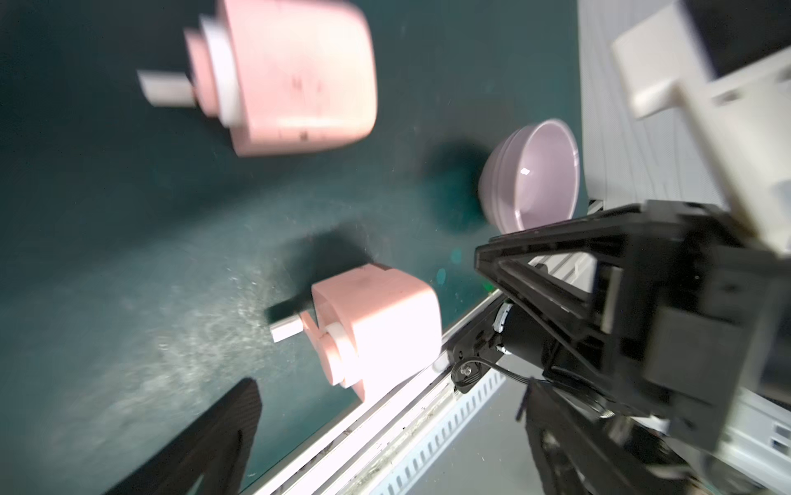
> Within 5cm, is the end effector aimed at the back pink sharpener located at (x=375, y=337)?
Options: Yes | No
Yes
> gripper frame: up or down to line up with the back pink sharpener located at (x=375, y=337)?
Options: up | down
down
